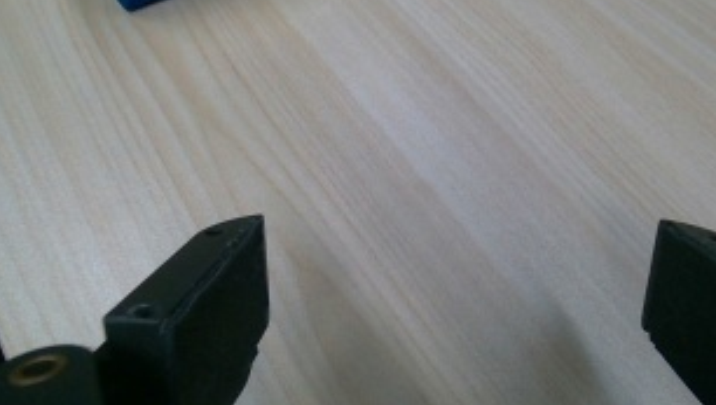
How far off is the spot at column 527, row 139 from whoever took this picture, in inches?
5.5

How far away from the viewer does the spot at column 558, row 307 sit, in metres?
0.121

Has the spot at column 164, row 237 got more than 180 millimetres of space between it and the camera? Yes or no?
No

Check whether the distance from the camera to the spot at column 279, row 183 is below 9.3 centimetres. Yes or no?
No

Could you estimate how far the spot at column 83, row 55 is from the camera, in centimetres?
16.4

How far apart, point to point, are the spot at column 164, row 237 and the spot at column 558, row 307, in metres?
0.102

